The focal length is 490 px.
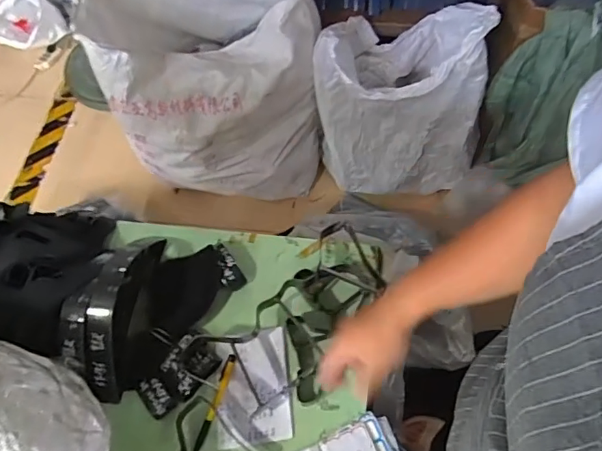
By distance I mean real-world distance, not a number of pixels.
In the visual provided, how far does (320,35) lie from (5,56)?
1.30 meters

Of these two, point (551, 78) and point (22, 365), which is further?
point (551, 78)

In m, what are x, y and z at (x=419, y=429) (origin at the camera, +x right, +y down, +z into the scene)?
(0.297, 0.506, 1.209)

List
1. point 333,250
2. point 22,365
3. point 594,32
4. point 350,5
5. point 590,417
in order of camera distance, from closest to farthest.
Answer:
1. point 590,417
2. point 22,365
3. point 333,250
4. point 594,32
5. point 350,5

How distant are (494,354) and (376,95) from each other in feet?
2.99

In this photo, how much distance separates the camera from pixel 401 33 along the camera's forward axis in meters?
1.49

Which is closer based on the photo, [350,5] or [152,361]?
[152,361]

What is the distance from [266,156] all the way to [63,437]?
1.11m

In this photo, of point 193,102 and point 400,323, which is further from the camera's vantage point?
point 193,102

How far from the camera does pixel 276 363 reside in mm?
739

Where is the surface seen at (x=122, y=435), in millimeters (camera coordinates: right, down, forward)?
(-250, 298, 731)

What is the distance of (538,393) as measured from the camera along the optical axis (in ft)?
0.81

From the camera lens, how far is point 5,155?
187.5cm

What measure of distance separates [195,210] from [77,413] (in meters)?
1.21

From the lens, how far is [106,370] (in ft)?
2.30

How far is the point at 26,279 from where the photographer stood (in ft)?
2.23

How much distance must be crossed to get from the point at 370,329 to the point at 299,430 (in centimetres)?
24.5

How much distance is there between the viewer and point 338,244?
2.655ft

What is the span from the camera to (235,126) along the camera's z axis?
1390 mm

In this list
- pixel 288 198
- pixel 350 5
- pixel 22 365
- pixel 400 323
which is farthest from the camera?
pixel 288 198

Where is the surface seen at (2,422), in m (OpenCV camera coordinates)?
(-0.269, 0.179, 0.478)

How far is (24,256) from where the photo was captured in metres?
0.69

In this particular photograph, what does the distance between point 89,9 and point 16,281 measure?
0.80m
